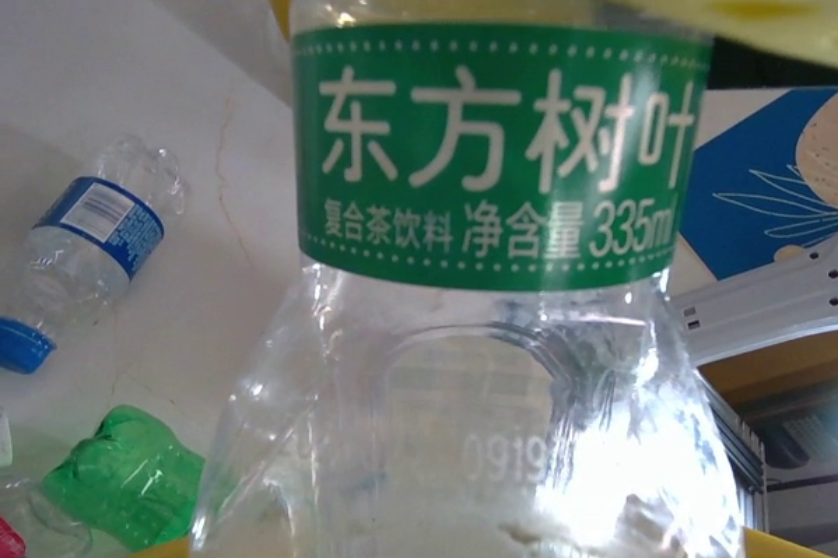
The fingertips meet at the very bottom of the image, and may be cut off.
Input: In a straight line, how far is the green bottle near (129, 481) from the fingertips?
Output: 25.3 cm.
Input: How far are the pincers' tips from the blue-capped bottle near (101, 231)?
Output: 30.5 cm.
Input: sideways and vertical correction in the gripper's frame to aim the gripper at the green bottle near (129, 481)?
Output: 16.6 cm left, 12.0 cm down.
